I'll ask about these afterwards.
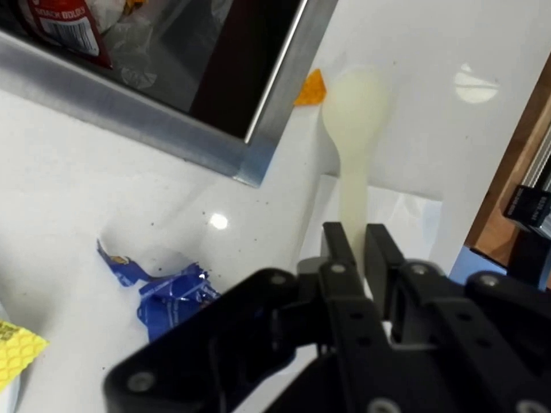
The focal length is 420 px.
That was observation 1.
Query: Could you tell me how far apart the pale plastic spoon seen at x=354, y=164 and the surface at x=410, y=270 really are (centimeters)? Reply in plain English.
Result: A straight line from the pale plastic spoon seen at x=354, y=164 to the surface at x=410, y=270 would be 8 cm long.
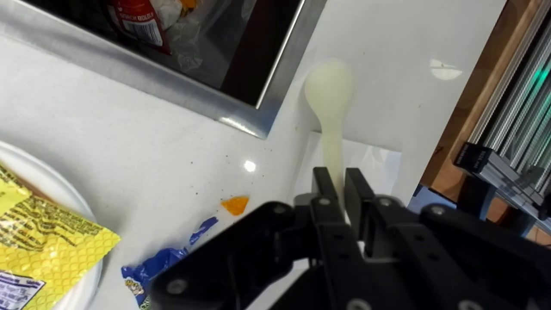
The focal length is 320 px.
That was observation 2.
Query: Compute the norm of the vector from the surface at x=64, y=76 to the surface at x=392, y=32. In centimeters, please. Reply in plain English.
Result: The surface at x=64, y=76 and the surface at x=392, y=32 are 24 cm apart.
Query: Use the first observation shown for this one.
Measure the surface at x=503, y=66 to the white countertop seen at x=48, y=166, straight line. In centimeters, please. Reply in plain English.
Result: The 3D distance between the surface at x=503, y=66 and the white countertop seen at x=48, y=166 comes to 29 cm.
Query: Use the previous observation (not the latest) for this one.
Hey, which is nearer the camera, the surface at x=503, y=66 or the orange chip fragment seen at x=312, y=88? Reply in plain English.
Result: Looking at the surface at x=503, y=66 and the orange chip fragment seen at x=312, y=88, what sits nearer the lens is the orange chip fragment seen at x=312, y=88.
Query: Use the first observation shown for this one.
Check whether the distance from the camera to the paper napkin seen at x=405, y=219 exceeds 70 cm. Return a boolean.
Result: False
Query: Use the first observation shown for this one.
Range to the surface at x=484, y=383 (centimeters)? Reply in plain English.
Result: The distance from the camera to the surface at x=484, y=383 comes out to 7 cm.
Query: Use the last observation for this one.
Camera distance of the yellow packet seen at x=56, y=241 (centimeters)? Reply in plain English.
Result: The distance between the lens and the yellow packet seen at x=56, y=241 is 17 cm.
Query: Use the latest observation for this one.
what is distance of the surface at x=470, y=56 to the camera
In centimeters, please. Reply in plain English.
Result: The surface at x=470, y=56 has a depth from the camera of 33 cm.
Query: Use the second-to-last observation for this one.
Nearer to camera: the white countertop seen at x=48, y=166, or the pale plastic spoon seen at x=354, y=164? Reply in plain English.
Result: Between the white countertop seen at x=48, y=166 and the pale plastic spoon seen at x=354, y=164, the one closer to the camera is the white countertop.
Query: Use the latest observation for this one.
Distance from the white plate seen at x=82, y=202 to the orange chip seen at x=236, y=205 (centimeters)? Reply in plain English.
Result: Straight-line distance, the orange chip seen at x=236, y=205 to the white plate seen at x=82, y=202: 10 cm.
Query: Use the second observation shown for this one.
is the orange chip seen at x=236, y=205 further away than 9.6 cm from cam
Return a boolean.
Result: True
